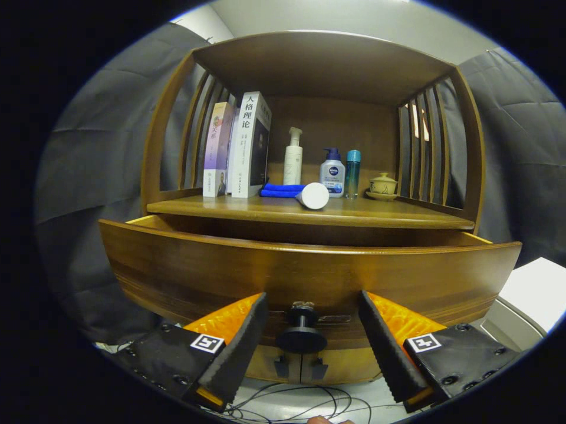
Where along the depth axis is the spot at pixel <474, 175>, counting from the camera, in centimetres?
Roughly 19.0 centimetres.
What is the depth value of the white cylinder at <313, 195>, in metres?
Roughly 0.245 metres.
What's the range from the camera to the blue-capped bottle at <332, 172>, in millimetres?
Roughly 440 millimetres.
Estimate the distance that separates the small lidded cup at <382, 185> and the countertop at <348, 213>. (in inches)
Roughly 10.5 inches.
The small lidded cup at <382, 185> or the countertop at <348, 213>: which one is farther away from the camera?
The small lidded cup.
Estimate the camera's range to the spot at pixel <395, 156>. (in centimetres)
Roughly 50.8 centimetres.
